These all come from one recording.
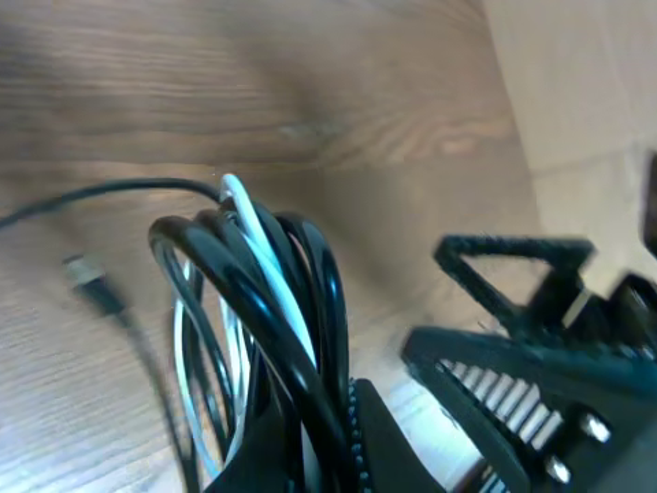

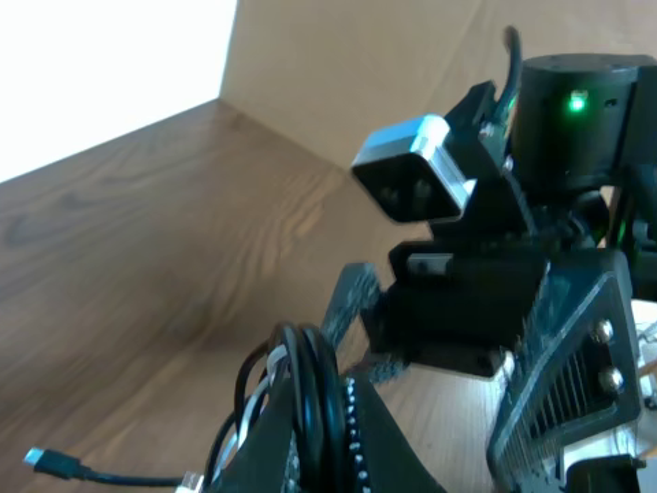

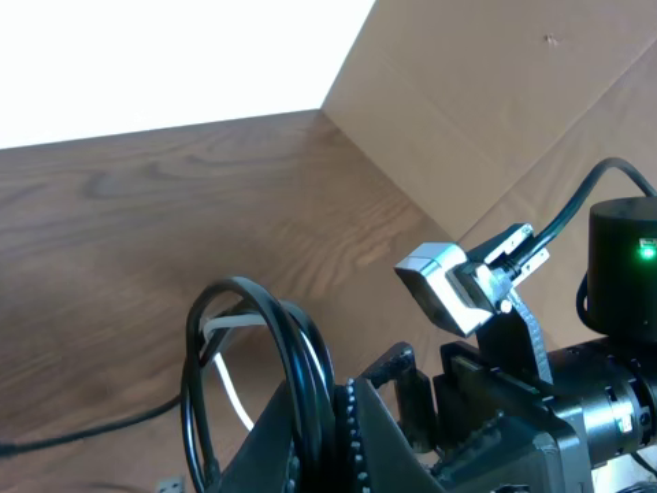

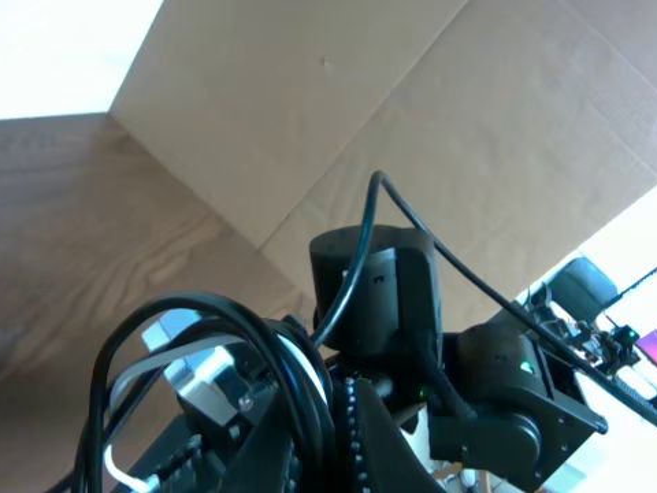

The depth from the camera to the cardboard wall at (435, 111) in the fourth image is 73 cm.
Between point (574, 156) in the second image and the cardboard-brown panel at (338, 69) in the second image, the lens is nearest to point (574, 156) in the second image.
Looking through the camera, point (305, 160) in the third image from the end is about 91 cm away.
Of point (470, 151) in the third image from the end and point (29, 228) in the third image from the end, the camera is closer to point (470, 151) in the third image from the end.
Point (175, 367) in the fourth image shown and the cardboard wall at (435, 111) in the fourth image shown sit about 66 cm from each other.
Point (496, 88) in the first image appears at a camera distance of 76 cm.
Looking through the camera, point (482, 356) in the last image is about 26 cm away.
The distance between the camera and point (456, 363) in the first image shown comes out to 16 cm.
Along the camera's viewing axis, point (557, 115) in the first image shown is 74 cm out.
